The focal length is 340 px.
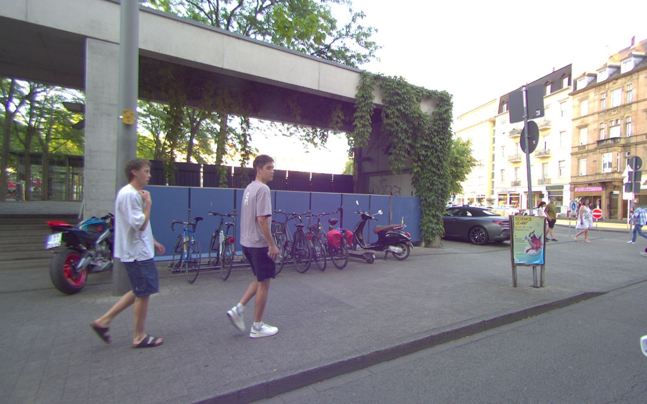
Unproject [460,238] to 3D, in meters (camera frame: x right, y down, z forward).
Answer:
(5.44, 1.37, 13.45)

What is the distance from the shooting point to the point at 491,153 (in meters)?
63.8

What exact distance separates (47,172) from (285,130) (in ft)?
73.0

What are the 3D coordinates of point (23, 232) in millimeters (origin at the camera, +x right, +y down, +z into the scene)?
(-6732, 659, 7714)

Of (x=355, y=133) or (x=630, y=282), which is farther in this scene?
(x=355, y=133)

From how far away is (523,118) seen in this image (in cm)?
643

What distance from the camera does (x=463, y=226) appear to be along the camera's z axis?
13.1 m

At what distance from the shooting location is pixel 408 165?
435 inches

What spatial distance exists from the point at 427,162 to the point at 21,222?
1106 cm

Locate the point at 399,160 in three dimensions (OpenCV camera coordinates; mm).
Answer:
(2422, -1277, 10758)

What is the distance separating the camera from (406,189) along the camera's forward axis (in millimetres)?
12322

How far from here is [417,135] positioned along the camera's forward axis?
1068cm

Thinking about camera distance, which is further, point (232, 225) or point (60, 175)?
point (60, 175)

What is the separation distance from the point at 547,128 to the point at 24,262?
58348 mm

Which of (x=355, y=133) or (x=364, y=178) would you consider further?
(x=364, y=178)

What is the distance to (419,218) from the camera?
11213 millimetres

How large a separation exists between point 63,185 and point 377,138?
38.2 metres

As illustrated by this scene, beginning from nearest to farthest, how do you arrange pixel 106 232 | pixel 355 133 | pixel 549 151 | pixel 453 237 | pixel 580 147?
pixel 106 232 < pixel 355 133 < pixel 453 237 < pixel 580 147 < pixel 549 151

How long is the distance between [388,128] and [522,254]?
5421mm

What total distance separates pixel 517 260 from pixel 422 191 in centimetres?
505

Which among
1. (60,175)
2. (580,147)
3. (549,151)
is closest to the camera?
(60,175)

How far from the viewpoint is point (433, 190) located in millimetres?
11149

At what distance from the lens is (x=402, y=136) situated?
34.3ft
